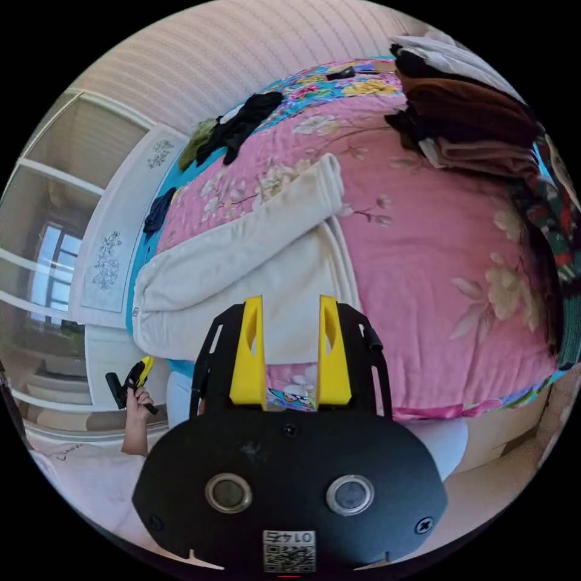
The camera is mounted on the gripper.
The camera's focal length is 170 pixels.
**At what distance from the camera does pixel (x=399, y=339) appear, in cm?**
It's roughly 16.5 cm from the lens.

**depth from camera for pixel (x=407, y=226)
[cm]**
Around 17.7 cm.

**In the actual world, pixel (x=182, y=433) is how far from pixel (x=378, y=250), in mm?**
About 237 mm.

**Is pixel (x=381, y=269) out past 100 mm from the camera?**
yes

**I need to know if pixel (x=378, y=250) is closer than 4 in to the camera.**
no

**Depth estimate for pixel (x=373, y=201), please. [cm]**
About 20.5 cm from the camera.

